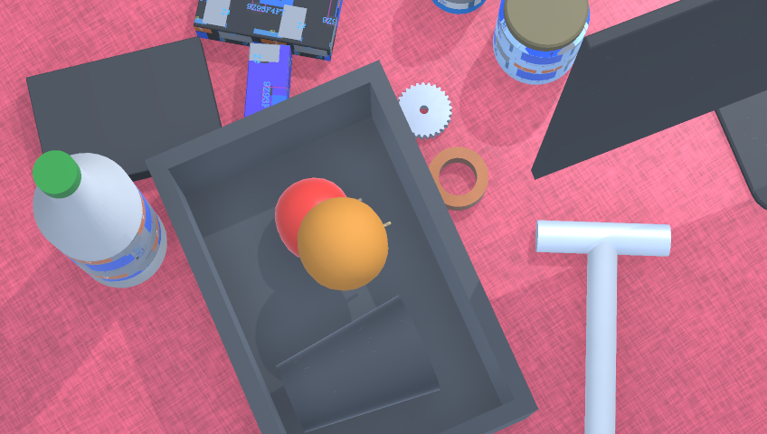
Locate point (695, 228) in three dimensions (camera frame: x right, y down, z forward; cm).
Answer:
(26.4, 1.0, 147.2)

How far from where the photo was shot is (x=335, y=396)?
1.374m

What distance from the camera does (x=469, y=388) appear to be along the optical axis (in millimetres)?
1446

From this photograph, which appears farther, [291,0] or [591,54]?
[291,0]

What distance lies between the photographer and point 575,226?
4.749 feet

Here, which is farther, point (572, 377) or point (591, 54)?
point (572, 377)

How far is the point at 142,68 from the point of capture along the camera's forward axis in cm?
146.9

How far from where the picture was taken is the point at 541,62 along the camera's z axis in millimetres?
1418

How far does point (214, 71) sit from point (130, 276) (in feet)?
0.655

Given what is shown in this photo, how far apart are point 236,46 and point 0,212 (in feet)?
0.805

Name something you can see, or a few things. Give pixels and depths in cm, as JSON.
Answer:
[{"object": "box", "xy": [127, 105], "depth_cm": 146.3}]

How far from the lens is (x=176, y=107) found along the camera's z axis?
57.59 inches

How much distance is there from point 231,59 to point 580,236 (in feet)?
1.097

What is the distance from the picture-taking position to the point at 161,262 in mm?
1465

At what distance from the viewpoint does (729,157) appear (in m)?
1.482

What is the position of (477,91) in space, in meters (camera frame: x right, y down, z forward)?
(0.080, -0.107, 1.493)

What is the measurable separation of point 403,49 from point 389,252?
0.178 metres

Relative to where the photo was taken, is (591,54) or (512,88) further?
(512,88)
